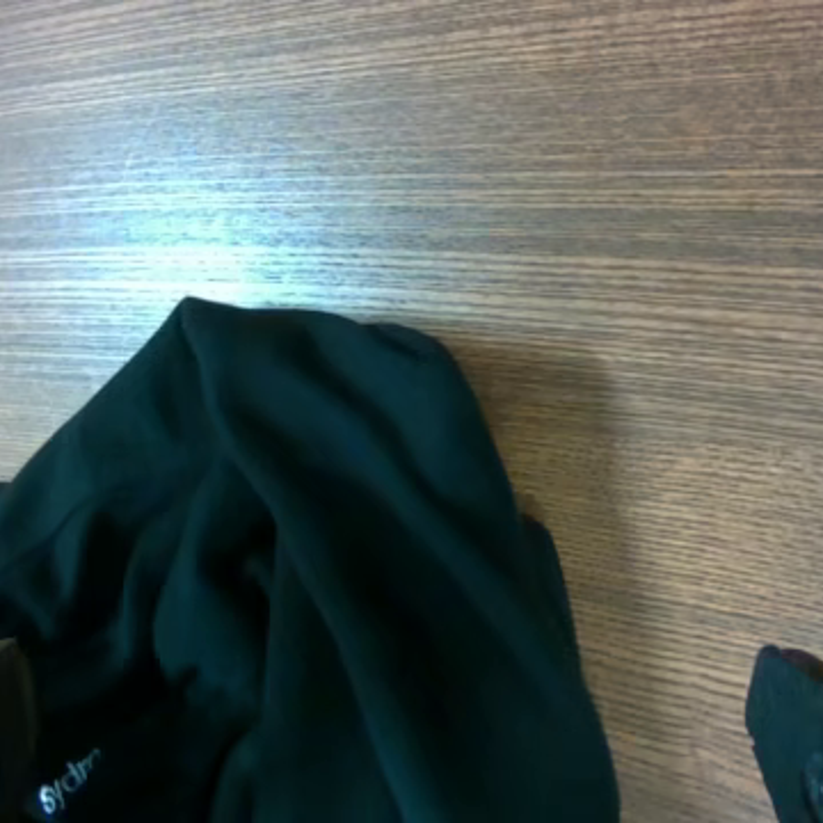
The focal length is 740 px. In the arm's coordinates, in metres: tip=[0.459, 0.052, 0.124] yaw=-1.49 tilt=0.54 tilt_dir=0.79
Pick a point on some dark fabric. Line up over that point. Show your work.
Dark fabric: at (261, 568)
Spot straight below the gripper: (575, 514)
Offset right in the picture ≈ -0.095 m
Offset up in the picture ≈ -0.020 m
Picture right, in the arm's axes = (cos(yaw), sin(yaw)) = (cos(-1.49), sin(-1.49)) = (0.081, -0.997)
Picture up, in the arm's axes = (-sin(yaw), cos(yaw)) = (0.997, 0.081)
Move = offset right × picture right + offset up × picture up = -0.095 × (0.081, -0.997) + (-0.020) × (0.997, 0.081) = (-0.028, 0.093) m
New position = tip + move = (0.459, 0.052) + (-0.028, 0.093) = (0.431, 0.145) m
Distance to move = √((-0.028)² + 0.093²) = 0.097 m
Lined up to begin with (within 0.02 m)? 0.097 ≥ 0.02, so no
